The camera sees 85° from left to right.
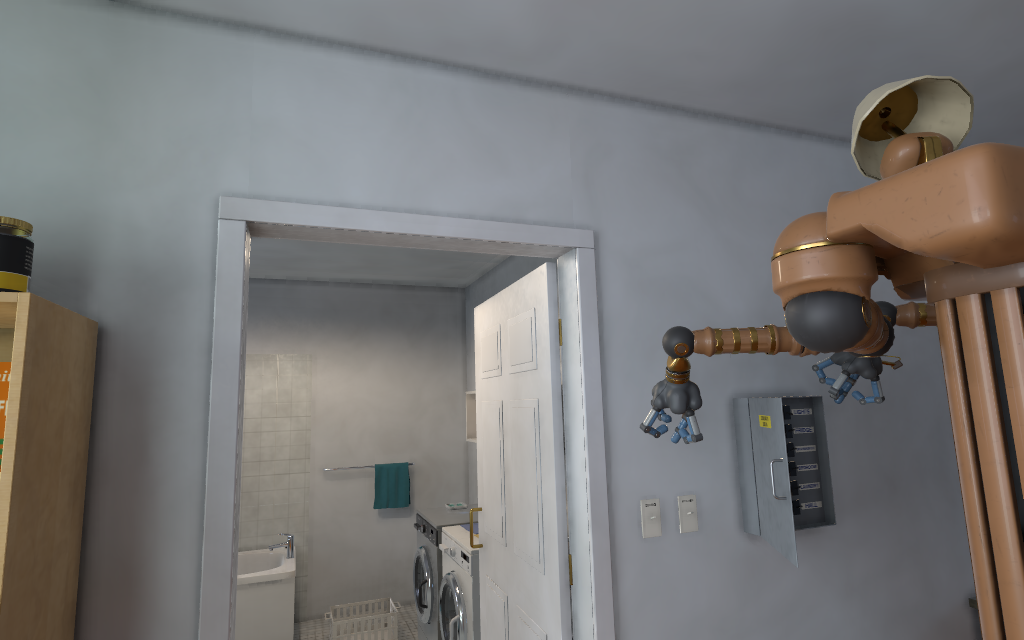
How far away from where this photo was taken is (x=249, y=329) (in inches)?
171.15

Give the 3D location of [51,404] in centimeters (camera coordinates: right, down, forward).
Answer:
(-86.5, 15.9, 105.4)

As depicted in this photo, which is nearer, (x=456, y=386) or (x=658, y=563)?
(x=658, y=563)

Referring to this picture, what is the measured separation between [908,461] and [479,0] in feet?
7.418

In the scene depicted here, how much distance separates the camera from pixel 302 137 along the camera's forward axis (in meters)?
1.535

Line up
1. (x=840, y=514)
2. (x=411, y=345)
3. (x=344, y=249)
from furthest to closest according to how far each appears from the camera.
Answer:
(x=411, y=345)
(x=344, y=249)
(x=840, y=514)

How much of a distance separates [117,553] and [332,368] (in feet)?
10.900

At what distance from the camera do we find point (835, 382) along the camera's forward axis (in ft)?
5.235

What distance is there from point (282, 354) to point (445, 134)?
10.673 ft

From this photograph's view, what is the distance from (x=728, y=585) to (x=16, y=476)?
185.7 centimetres

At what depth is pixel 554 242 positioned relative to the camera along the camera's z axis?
1.750m

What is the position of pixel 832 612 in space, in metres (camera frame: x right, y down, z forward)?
(1.113, 1.015, 1.947)

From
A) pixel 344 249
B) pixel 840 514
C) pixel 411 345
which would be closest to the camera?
pixel 840 514

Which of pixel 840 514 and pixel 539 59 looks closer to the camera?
pixel 539 59

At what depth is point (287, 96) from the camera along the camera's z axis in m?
1.537

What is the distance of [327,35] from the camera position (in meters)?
1.570

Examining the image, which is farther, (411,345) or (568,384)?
(411,345)

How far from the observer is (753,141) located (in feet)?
7.037

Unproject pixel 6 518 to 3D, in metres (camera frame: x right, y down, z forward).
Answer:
(-0.817, 0.321, 0.906)

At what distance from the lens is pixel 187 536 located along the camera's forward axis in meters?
1.305

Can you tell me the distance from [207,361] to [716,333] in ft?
4.076

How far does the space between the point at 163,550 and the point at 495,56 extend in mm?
1571

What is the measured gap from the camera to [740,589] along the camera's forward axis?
5.992ft
